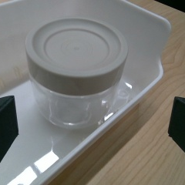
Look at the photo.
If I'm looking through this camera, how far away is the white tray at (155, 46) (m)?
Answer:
around 0.180 m
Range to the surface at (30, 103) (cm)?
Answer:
around 19.1 cm
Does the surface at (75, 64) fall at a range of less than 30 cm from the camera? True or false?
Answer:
true
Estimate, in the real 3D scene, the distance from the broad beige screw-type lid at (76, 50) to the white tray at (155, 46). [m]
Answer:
around 0.093 m
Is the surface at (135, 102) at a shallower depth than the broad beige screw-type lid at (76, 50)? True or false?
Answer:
false
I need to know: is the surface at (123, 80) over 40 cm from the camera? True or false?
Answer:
false
